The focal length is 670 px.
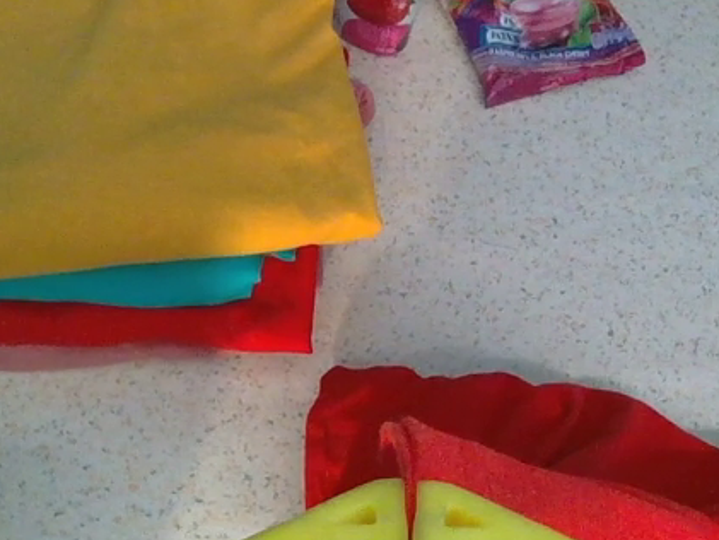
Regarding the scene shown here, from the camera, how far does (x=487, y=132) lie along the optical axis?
18.43 inches

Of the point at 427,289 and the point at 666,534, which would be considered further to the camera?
the point at 427,289

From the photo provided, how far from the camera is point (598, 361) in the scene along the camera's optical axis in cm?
39.8

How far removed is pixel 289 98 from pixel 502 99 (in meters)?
0.19

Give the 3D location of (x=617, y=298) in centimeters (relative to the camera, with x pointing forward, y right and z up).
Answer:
(41.6, 16.6, -1.8)

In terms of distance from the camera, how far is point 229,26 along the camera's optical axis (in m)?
0.37

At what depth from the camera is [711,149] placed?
1.537 feet

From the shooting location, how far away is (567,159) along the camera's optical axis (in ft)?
1.51

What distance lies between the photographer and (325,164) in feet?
1.11

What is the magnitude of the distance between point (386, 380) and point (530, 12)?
294 mm

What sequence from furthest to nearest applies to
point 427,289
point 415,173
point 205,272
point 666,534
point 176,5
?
point 415,173, point 427,289, point 176,5, point 205,272, point 666,534

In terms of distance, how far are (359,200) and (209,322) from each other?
0.10 m

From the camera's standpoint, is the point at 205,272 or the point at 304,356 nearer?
the point at 205,272

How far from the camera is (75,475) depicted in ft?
1.20

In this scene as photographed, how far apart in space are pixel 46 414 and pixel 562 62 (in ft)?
1.34

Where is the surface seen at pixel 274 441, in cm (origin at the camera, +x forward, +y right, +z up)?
(37.4, -4.7, -9.6)

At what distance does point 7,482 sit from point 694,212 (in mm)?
454

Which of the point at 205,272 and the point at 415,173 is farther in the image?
the point at 415,173

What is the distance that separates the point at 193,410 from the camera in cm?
38.1

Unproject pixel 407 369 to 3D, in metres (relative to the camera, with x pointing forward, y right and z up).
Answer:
(0.377, 0.028, -0.057)

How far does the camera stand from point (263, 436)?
1.232ft

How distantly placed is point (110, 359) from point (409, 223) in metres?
0.20

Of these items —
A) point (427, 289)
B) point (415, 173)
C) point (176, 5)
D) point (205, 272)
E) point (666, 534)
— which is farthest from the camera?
point (415, 173)
